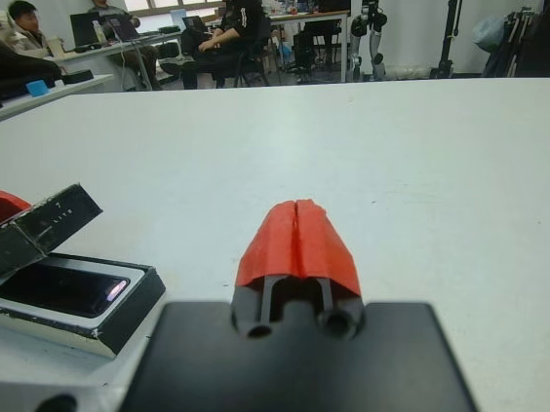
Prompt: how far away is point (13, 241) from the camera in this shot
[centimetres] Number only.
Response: 17.9

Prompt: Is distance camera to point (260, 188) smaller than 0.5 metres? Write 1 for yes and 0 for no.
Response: 1

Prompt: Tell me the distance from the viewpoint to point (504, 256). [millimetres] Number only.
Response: 177

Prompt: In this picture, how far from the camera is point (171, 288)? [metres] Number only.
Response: 0.196

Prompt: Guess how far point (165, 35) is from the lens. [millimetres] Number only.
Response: 2906

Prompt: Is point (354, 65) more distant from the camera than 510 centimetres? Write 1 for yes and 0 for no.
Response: 0

